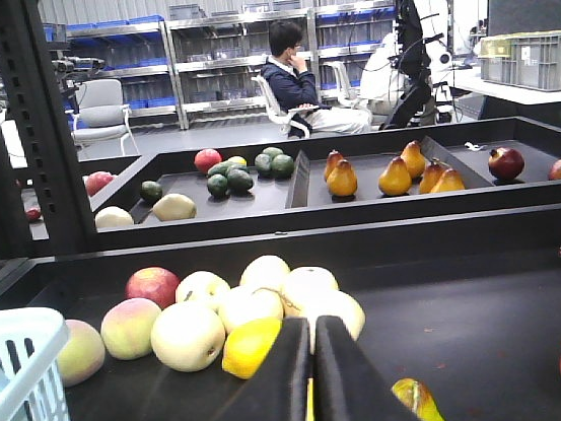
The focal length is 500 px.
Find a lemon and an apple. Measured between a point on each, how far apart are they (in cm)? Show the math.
Lemon: pixel (248, 344), depth ≈ 56.5 cm
Apple: pixel (505, 161), depth ≈ 116.7 cm
Gap across the image ≈ 59.8 cm
Depth gap = 116.7 − 56.5 = 60.2 cm
Straight-line distance = √(gap across the image² + depth gap²) = √(59.8² + 60.2²) = 84.9 cm
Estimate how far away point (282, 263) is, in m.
0.737
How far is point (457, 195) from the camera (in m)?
0.924
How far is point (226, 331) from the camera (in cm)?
63.2
